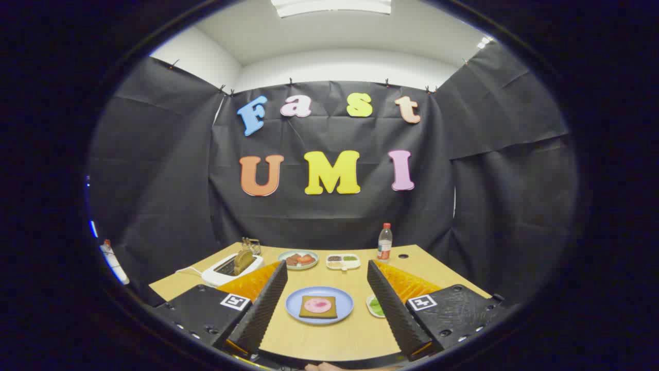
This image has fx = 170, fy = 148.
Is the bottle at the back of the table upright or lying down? Standing upright.
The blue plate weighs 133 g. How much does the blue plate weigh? 133 g.
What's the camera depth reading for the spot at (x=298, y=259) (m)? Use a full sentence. The spot at (x=298, y=259) appears at a camera distance of 0.71 m.
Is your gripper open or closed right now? My gripper is open.
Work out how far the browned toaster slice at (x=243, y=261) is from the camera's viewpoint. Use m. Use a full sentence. From the viewpoint of this photo, the browned toaster slice at (x=243, y=261) is 0.36 m away.
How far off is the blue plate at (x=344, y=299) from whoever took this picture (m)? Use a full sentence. The blue plate at (x=344, y=299) appears at a camera distance of 0.41 m.
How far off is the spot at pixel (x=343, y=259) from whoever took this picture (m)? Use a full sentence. The spot at pixel (x=343, y=259) lies at roughly 0.75 m from the camera.
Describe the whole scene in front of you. A light wooden table holds several plates and dishes of food, a bottle and a white toaster with bread in it. Behind the table, black curtains carry large colourful letters spelling "Fast UMI". My two gripper fingers reach in from either side of the view.
